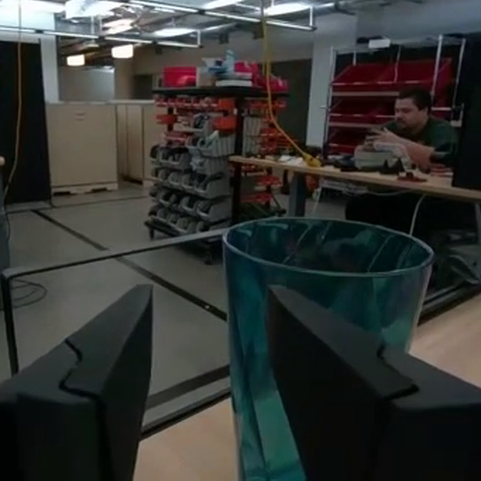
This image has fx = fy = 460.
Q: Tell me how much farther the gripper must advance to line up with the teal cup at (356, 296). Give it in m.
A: The axial distance from the jaws to the teal cup at (356, 296) is 0.054 m.
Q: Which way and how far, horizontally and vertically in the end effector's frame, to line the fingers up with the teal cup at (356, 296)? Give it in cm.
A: Aligning the claw with the teal cup at (356, 296) in gripper coordinates takes 5.6 cm right and 2.5 cm down.
